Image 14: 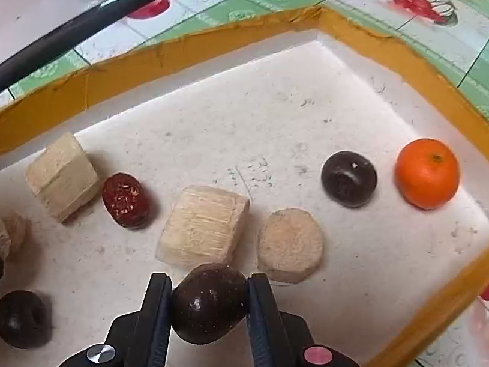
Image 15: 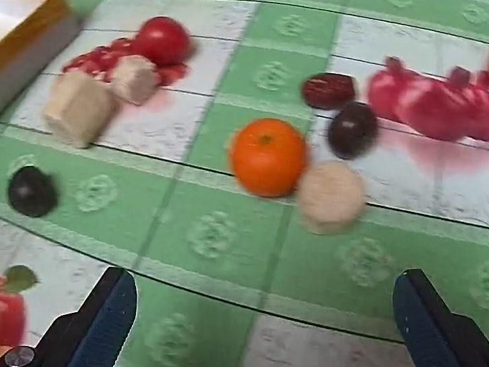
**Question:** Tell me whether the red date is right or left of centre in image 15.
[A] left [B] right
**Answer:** B

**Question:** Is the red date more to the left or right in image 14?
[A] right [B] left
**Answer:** B

